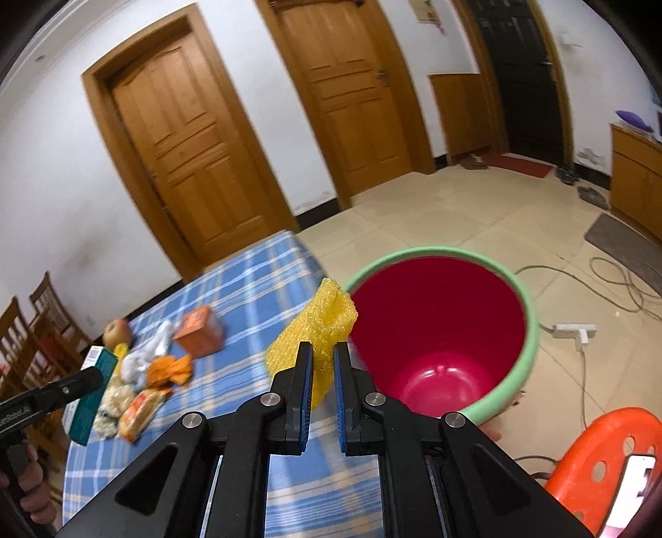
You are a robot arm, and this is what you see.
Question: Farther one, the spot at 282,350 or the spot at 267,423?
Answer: The spot at 282,350.

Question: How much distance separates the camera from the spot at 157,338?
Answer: 13 in.

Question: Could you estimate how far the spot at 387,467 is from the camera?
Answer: 2 in.

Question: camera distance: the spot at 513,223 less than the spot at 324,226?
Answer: Yes.

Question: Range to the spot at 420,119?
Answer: 67 in.

